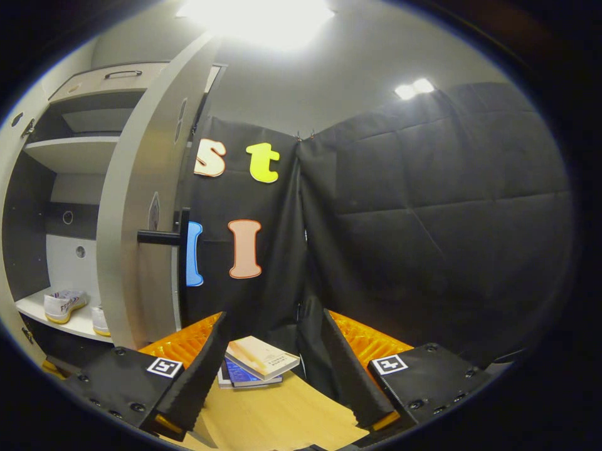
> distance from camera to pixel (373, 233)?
About 68.5 cm from the camera.
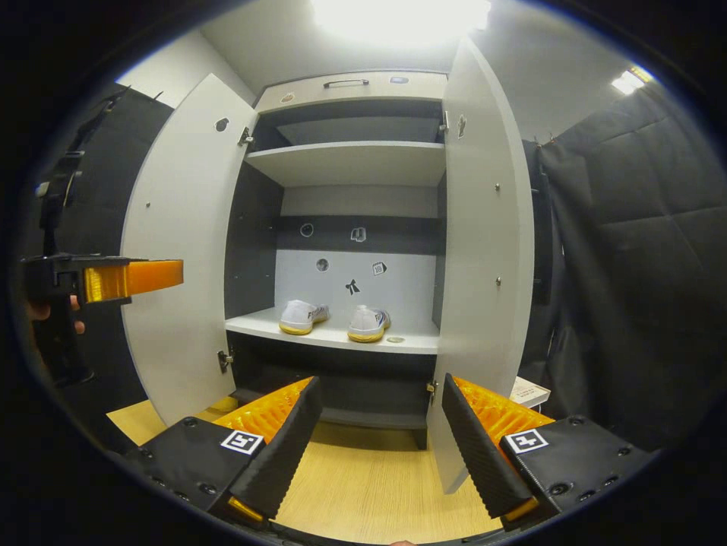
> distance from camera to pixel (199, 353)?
About 37.5 cm from the camera.
